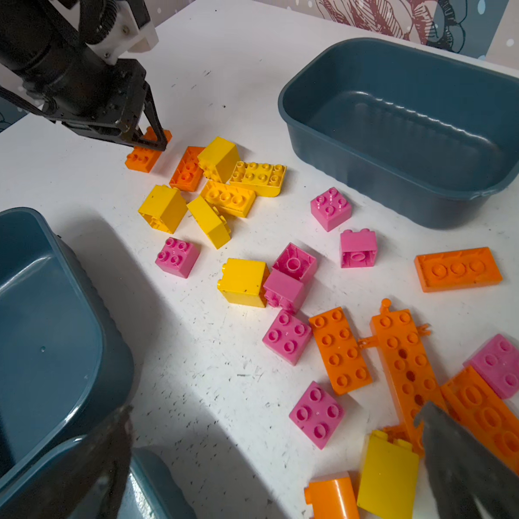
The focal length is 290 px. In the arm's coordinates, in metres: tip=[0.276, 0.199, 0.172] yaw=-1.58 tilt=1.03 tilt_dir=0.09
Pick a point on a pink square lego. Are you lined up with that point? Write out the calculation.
Pink square lego: at (315, 415)
Going straight down, the gripper lands at: (306, 435)
Gap right in the picture ≈ 0.008 m
Gap up in the picture ≈ 0.012 m
Picture right, in the arm's axes = (cos(yaw), sin(yaw)) = (cos(-1.58), sin(-1.58)) = (-0.009, -1.000)
Picture up, in the arm's axes = (-sin(yaw), cos(yaw)) = (1.000, -0.009)
Move = gap right * picture right + gap up * picture up = 0.008 * (-0.009, -1.000) + 0.012 * (1.000, -0.009) = (0.012, -0.008) m
New position = tip + move = (0.276, 0.199) + (0.012, -0.008) = (0.288, 0.191) m
Distance to move = sqrt(0.012^2 + (-0.008)^2) = 0.014 m
Lined up (within 0.02 m)? 0.014 < 0.02, so yes
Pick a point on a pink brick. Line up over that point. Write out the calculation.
Pink brick: at (286, 337)
Going straight down, the gripper lands at: (306, 435)
Gap right in the picture ≈ -0.013 m
Gap up in the picture ≈ 0.068 m
Picture right, in the arm's axes = (cos(yaw), sin(yaw)) = (cos(-1.58), sin(-1.58)) = (-0.009, -1.000)
Picture up, in the arm's axes = (-sin(yaw), cos(yaw)) = (1.000, -0.009)
Move = gap right * picture right + gap up * picture up = -0.013 * (-0.009, -1.000) + 0.068 * (1.000, -0.009) = (0.068, 0.012) m
New position = tip + move = (0.276, 0.199) + (0.068, 0.012) = (0.344, 0.211) m
Distance to move = sqrt(0.068^2 + 0.012^2) = 0.069 m
Lined up already (within 0.02 m)? 0.069 >= 0.02, so no
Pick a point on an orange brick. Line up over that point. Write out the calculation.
Orange brick: at (459, 269)
Going straight down, the gripper lands at: (306, 435)
Gap right in the picture ≈ 0.144 m
Gap up in the picture ≈ 0.119 m
Picture right, in the arm's axes = (cos(yaw), sin(yaw)) = (cos(-1.58), sin(-1.58)) = (-0.009, -1.000)
Picture up, in the arm's axes = (-sin(yaw), cos(yaw)) = (1.000, -0.009)
Move = gap right * picture right + gap up * picture up = 0.144 * (-0.009, -1.000) + 0.119 * (1.000, -0.009) = (0.118, -0.145) m
New position = tip + move = (0.276, 0.199) + (0.118, -0.145) = (0.394, 0.054) m
Distance to move = sqrt(0.118^2 + (-0.145)^2) = 0.187 m
Lined up already (within 0.02 m)? 0.187 >= 0.02, so no
